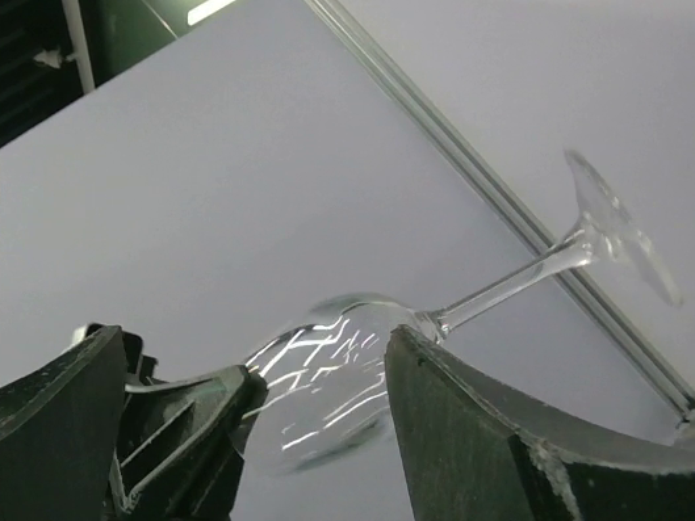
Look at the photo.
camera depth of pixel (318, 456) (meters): 0.259
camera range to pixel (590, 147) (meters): 0.791
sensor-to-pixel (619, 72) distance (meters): 0.704
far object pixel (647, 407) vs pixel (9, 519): pixel (647, 407)
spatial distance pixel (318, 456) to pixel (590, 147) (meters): 0.665
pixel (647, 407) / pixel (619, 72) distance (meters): 0.516
